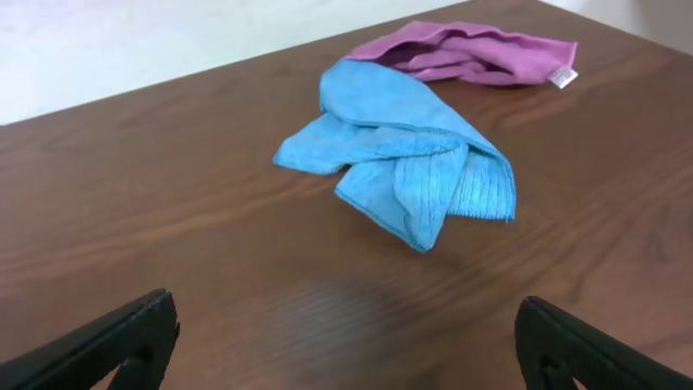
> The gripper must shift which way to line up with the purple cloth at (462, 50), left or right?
right
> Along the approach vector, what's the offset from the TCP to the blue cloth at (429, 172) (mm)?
208 millimeters
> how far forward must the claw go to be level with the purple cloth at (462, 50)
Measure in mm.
376 millimeters
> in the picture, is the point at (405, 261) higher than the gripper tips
yes
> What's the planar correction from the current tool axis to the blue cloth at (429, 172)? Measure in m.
0.072 meters right, 0.037 meters down
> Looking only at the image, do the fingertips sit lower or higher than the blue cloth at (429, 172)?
lower
